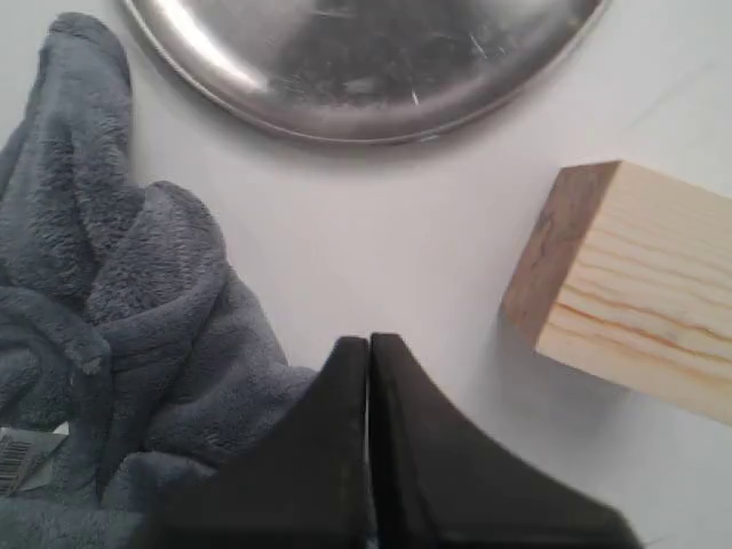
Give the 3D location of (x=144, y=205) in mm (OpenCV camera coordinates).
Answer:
(-97, -19, 251)

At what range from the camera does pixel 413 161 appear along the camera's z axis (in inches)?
11.29

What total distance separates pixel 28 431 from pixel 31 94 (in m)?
0.161

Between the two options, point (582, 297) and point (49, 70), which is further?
point (49, 70)

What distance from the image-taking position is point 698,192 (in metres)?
0.200

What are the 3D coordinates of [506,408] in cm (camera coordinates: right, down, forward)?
(7.5, 8.4, 29.9)

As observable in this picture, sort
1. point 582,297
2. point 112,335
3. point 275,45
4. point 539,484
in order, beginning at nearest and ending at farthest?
point 539,484
point 582,297
point 112,335
point 275,45

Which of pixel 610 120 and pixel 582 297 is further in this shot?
pixel 610 120

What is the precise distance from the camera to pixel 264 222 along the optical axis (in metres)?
0.296

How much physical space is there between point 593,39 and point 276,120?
0.519 feet

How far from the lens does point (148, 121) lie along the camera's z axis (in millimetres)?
293

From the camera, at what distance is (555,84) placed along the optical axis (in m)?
0.277

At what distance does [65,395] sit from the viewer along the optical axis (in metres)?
0.256

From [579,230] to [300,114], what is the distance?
0.143 meters

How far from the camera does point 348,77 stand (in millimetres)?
280

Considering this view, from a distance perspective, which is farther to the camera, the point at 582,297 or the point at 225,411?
the point at 225,411

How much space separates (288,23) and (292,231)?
10.3 centimetres

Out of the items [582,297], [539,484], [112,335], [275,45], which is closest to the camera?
[539,484]

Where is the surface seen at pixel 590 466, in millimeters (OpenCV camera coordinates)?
(119, 114, 299)

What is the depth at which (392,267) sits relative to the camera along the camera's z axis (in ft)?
0.964

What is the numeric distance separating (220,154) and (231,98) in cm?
3.1

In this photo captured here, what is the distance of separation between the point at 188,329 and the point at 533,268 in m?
0.158

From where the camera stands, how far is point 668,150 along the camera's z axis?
0.910 feet
